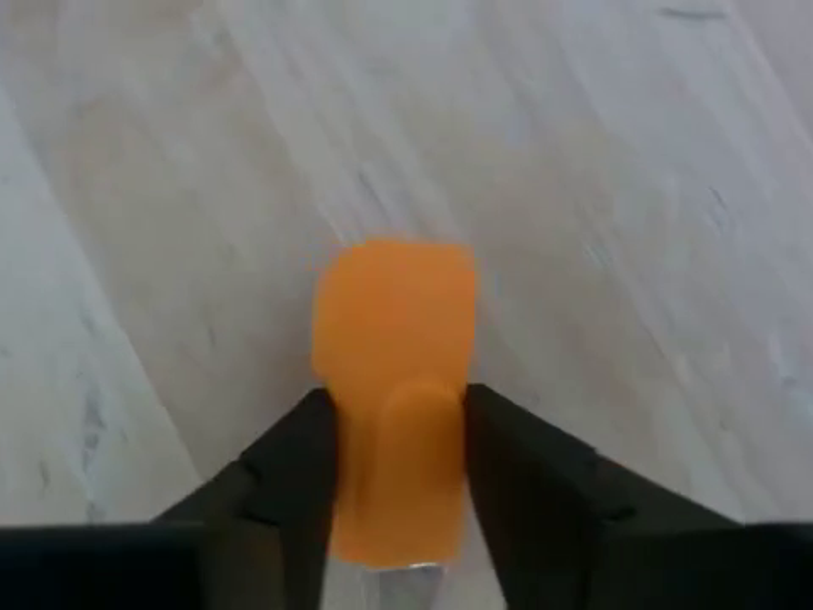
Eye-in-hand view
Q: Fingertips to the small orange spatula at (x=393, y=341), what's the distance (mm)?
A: 25 millimeters
